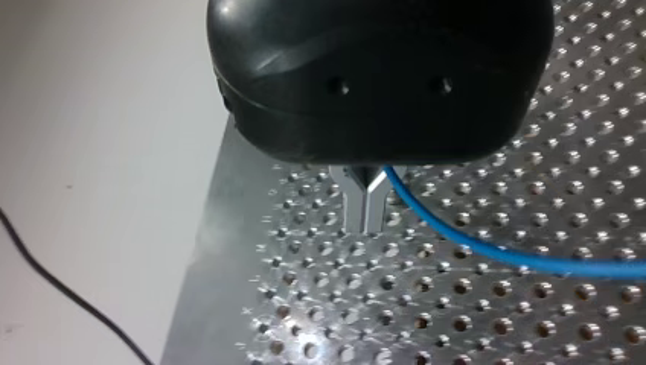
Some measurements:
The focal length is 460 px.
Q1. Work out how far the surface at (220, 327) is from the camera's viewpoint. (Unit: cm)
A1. 28.0 centimetres

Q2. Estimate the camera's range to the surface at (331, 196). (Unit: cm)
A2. 30.1 centimetres

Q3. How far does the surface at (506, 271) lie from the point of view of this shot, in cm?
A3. 25.3 centimetres

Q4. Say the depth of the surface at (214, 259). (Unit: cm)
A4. 30.1 centimetres

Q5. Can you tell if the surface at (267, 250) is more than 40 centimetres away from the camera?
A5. Nope

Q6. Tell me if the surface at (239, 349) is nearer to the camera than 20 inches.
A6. Yep

